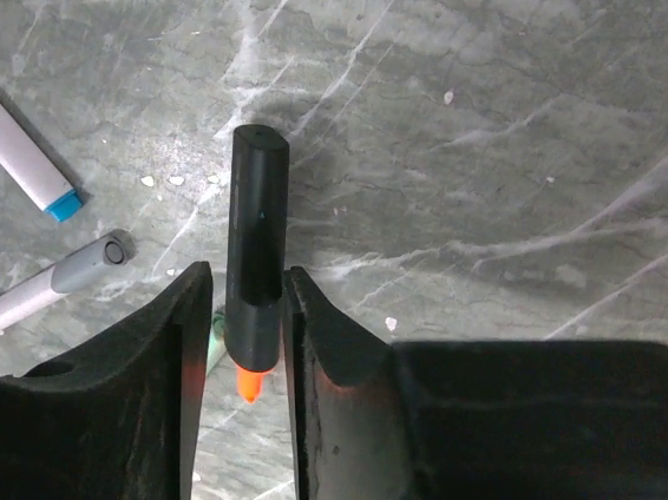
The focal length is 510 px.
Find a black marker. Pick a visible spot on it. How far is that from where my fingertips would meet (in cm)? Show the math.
Where the fingertips would meet: pixel (246, 279), depth ≈ 14.9 cm
Black marker: pixel (257, 217), depth ≈ 13.9 cm
Forward = object depth - fingertip depth = 13.9 - 14.9 = -1.0 cm
Right of the fingertips ≈ 0.3 cm
Down from the fingertips ≈ -1.8 cm
Distance = sqrt(forward^2 + right^2 + down^2) = sqrt((-1.0)^2 + 0.3^2 + (-1.8)^2) = 2.1 cm
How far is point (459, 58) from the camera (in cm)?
12.8
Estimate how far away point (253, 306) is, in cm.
14.8
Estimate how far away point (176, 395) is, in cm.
9.8
